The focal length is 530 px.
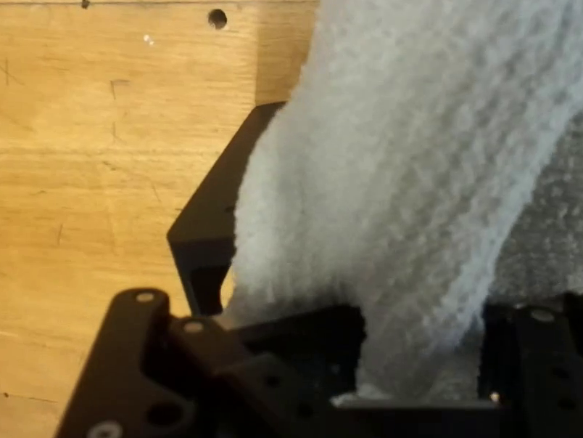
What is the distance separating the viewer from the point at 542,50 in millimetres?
96

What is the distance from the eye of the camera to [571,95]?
98 millimetres

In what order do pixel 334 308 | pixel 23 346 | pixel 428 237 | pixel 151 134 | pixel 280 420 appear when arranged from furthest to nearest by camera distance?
pixel 23 346 → pixel 151 134 → pixel 334 308 → pixel 428 237 → pixel 280 420

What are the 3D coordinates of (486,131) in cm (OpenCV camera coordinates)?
(3.6, -1.6, 10.0)

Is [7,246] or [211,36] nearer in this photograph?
[211,36]

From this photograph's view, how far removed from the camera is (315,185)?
11.9 centimetres

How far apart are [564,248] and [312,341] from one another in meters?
0.058

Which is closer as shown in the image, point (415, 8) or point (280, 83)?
point (415, 8)

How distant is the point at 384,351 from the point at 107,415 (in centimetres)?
5.1

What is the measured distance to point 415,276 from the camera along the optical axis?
0.352ft

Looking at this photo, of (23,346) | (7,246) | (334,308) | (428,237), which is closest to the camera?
(428,237)

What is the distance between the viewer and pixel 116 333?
106 millimetres

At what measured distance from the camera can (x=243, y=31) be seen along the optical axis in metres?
0.257

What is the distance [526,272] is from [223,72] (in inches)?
7.56

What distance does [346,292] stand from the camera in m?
0.117

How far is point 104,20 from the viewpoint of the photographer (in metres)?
0.264

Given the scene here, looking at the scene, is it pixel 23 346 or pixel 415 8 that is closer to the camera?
pixel 415 8

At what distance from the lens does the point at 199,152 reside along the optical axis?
0.293 metres

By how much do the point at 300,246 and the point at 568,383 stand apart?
5.7 cm

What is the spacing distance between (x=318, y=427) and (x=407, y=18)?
0.076m

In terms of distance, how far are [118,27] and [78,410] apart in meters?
0.226

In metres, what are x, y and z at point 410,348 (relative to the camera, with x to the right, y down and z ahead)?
(0.025, 0.027, 0.115)

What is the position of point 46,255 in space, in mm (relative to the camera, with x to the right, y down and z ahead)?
(-166, 24, 349)
